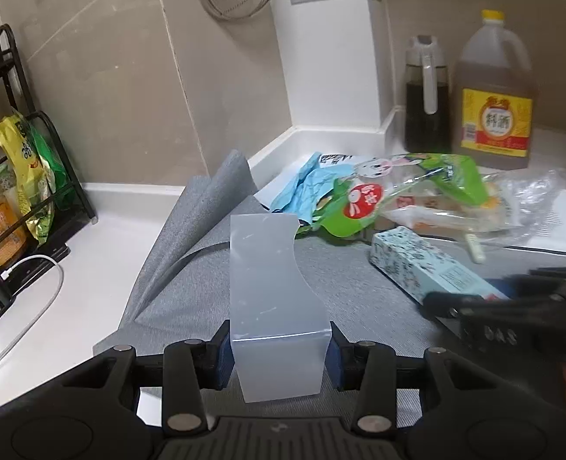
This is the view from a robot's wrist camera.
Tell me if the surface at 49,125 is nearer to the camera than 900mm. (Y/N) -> Y
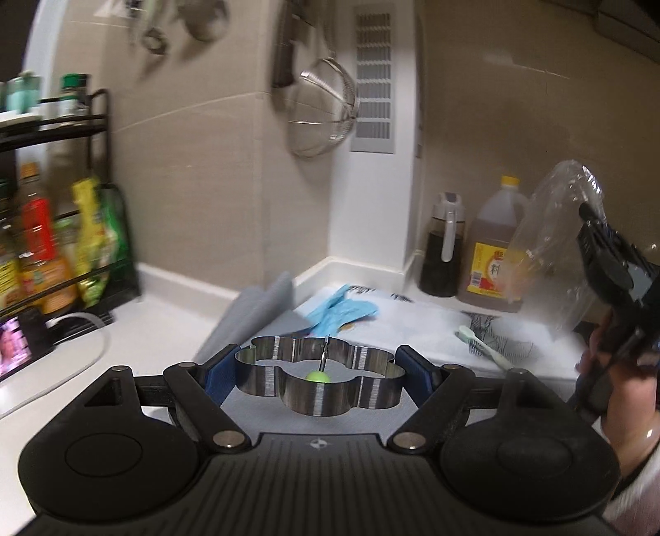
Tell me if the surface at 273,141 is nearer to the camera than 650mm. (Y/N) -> Y
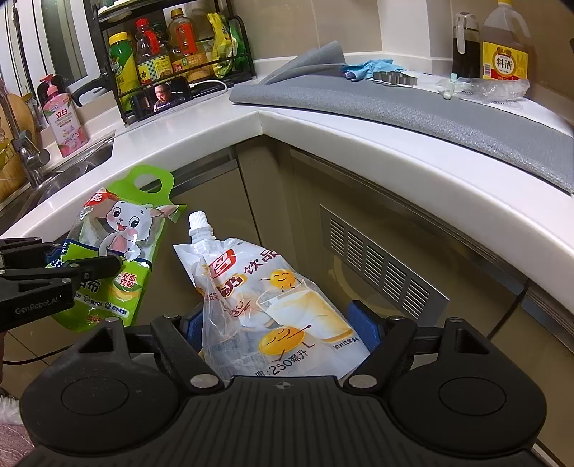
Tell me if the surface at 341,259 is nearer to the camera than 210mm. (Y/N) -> N
